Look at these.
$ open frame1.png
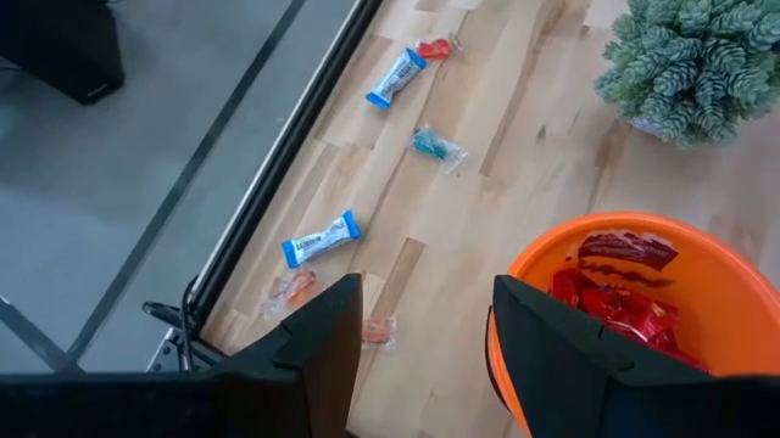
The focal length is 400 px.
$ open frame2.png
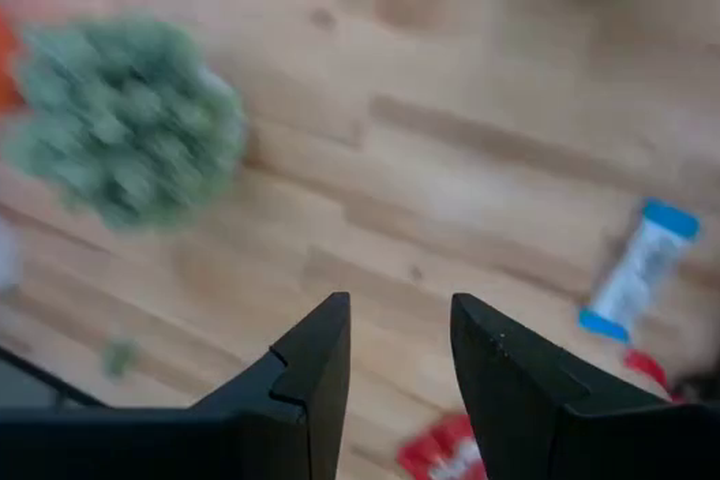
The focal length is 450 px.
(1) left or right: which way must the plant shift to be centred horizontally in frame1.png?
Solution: Left.
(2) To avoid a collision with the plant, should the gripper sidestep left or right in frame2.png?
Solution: Right.
